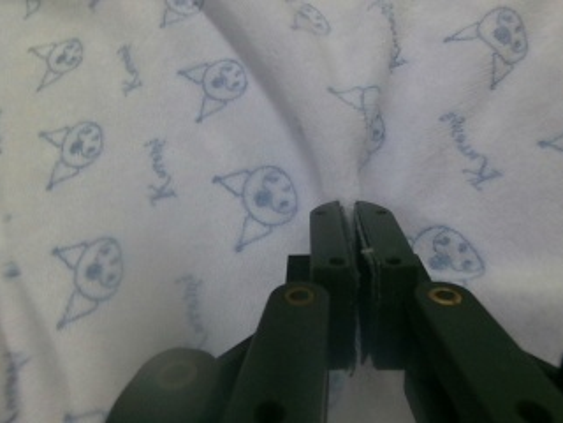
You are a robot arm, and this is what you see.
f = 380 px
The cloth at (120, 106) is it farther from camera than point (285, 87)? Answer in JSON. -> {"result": true}
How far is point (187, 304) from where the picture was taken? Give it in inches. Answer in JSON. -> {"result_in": 4.2}
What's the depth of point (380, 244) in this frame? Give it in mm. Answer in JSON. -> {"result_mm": 82}
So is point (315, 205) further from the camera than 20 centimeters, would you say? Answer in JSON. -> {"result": false}
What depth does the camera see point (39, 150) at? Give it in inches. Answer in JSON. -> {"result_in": 5.7}
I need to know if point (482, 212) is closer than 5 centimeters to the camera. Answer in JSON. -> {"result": false}
